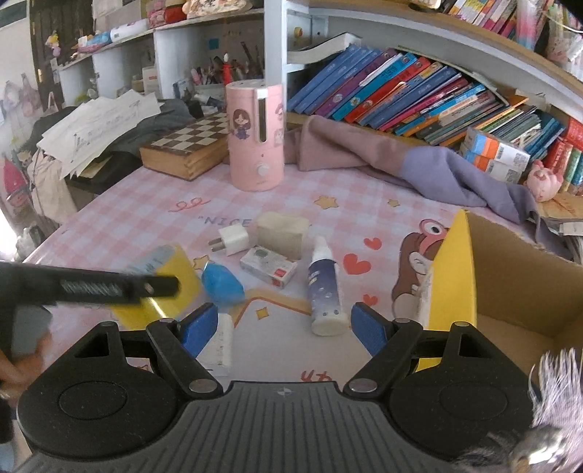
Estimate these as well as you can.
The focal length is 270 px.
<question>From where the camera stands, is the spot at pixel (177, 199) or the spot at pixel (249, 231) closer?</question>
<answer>the spot at pixel (249, 231)</answer>
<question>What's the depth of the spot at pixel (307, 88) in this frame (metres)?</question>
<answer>approx. 0.559 m</answer>
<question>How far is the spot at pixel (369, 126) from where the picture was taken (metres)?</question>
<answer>approx. 0.561 m</answer>
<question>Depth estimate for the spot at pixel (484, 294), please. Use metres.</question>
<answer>approx. 0.235 m</answer>
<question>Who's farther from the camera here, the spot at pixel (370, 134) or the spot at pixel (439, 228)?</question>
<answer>the spot at pixel (370, 134)</answer>
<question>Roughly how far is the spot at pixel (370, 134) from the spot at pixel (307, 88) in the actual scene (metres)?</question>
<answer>approx. 0.216 m</answer>
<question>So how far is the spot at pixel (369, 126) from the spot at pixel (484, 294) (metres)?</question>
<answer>approx. 0.461 m</answer>
